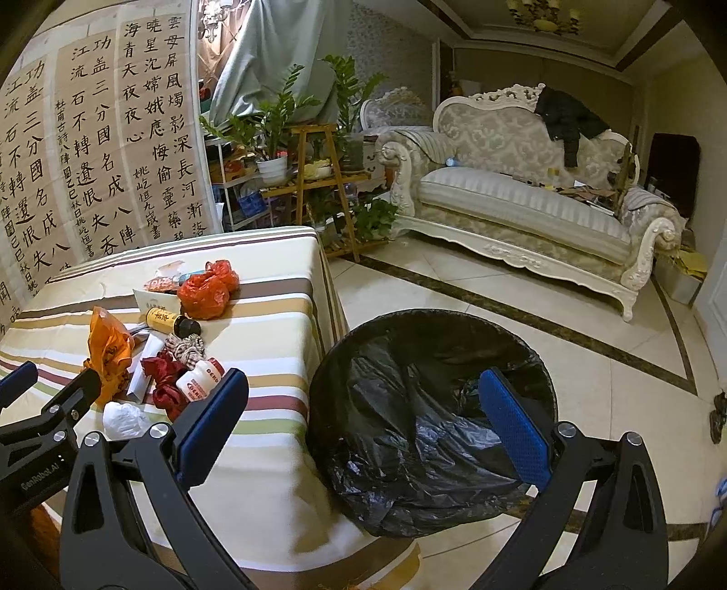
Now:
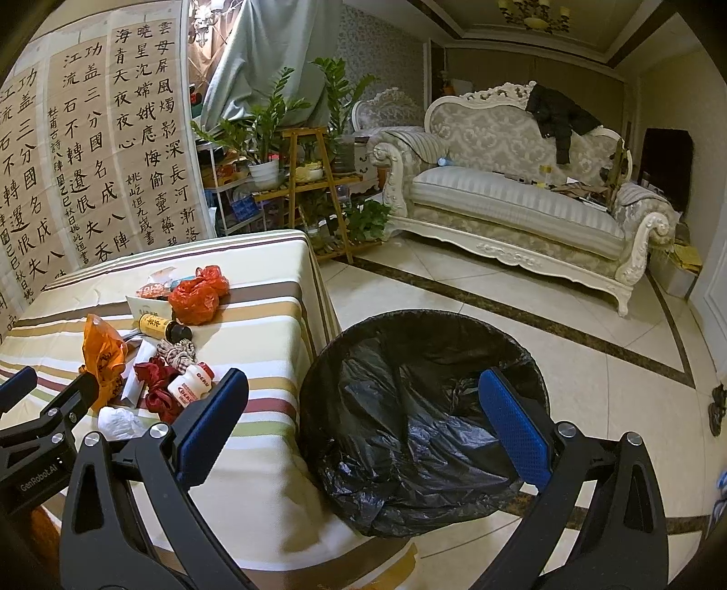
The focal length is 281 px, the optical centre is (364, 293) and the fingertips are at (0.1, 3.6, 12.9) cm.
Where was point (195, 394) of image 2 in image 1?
[205, 391]
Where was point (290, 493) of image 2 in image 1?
[301, 492]
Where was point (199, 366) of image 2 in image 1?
[208, 362]
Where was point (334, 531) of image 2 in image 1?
[342, 531]
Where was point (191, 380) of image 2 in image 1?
[201, 375]
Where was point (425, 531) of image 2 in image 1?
[434, 531]
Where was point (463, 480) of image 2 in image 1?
[471, 481]
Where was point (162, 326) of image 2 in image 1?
[170, 321]
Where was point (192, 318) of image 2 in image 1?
[201, 313]
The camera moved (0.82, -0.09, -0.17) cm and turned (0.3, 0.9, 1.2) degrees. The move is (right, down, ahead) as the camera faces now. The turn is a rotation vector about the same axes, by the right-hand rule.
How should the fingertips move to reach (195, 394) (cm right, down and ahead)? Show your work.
Same point in image 1: (205, 391)
Lens distortion: too large to triangulate
Depth by eye: about 17.2 cm
Right of the camera: about -12.6 cm
Down from the camera: about 7.6 cm
From the fingertips = (right, down, depth) - fingertips = (-12.6, 7.6, 17.2) - (0.1, 3.6, 12.9) = (-12.7, 4.0, 4.3) cm
Is that point where the fingertips would close? no
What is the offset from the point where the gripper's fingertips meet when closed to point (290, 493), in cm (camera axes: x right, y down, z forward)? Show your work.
Same point in image 1: (301, 492)
Lens distortion: too large to triangulate
Depth by eye: about 13.8 cm
Right of the camera: about -4.6 cm
Down from the camera: about 12.5 cm
From the fingertips = (right, down, depth) - fingertips = (-4.6, 12.5, 13.8) - (0.1, 3.6, 12.9) = (-4.7, 8.9, 0.9) cm
Is that point where the fingertips would close? no
